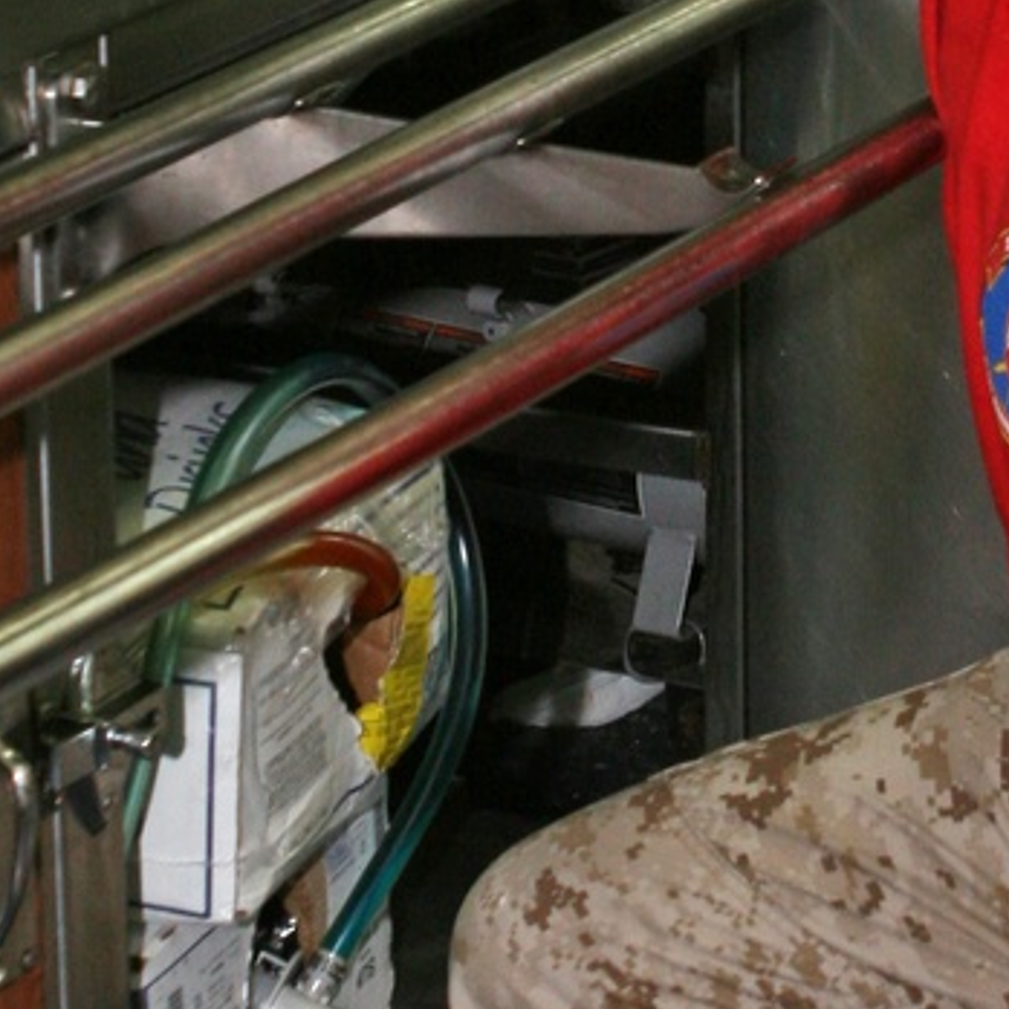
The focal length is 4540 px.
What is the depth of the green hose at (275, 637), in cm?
227.0
